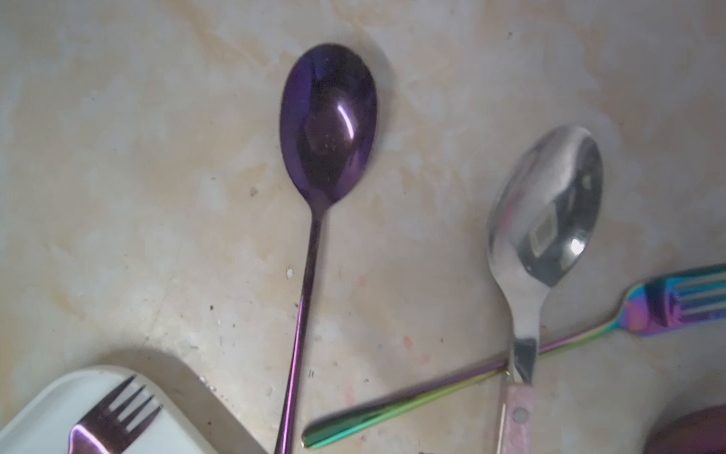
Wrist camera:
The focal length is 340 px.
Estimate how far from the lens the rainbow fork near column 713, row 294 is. The range from the camera to the rainbow fork near column 713, row 294 is 15.7 centimetres.
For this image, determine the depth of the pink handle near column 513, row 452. From the viewpoint of this photo, the pink handle near column 513, row 452 is 15.2 centimetres away.
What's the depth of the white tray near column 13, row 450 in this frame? The depth of the white tray near column 13, row 450 is 13.6 centimetres.
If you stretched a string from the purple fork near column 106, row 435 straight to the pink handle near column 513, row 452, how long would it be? Measured point to point, the purple fork near column 106, row 435 and the pink handle near column 513, row 452 are 18.3 centimetres apart.
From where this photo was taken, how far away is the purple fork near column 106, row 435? The purple fork near column 106, row 435 lies at roughly 13.1 centimetres from the camera.
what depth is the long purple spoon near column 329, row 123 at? By my estimate, the long purple spoon near column 329, row 123 is 13.4 centimetres from the camera.
